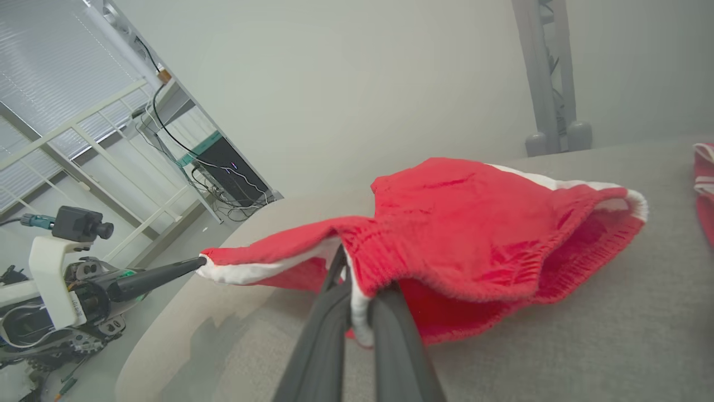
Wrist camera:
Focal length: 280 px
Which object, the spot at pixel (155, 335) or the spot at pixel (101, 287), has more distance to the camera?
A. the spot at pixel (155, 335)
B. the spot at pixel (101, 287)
A.
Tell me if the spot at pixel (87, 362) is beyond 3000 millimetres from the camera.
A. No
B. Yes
A.
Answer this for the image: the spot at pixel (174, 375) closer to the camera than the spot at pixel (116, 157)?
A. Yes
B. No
A.
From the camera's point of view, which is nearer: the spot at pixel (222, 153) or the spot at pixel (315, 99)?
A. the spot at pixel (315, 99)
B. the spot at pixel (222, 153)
A.
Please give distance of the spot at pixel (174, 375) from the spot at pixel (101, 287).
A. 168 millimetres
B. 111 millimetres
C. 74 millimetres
A.
